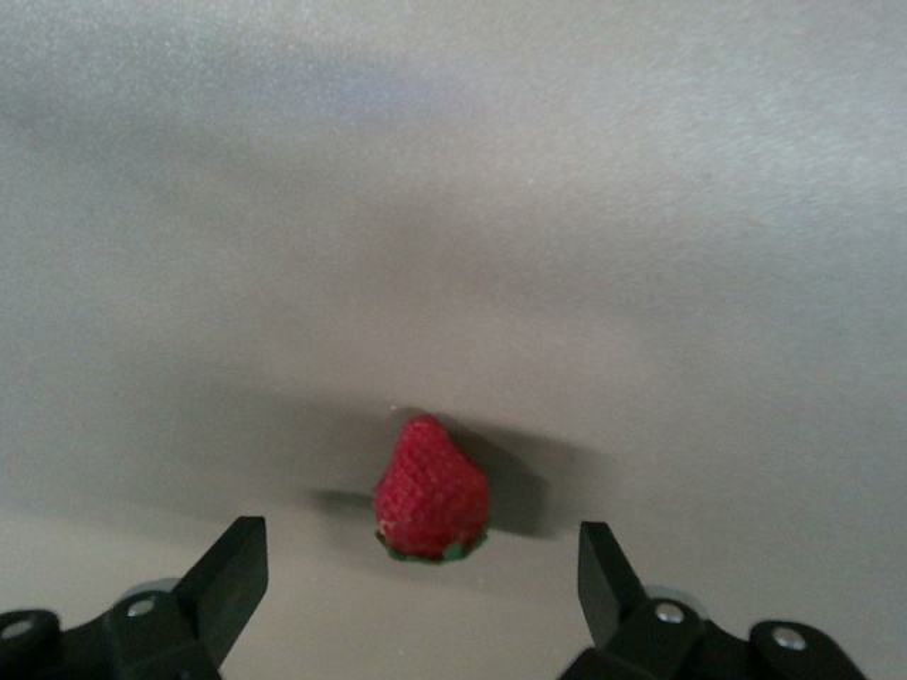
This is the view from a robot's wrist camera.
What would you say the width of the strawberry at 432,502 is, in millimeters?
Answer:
29
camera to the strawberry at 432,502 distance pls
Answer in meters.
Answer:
0.138
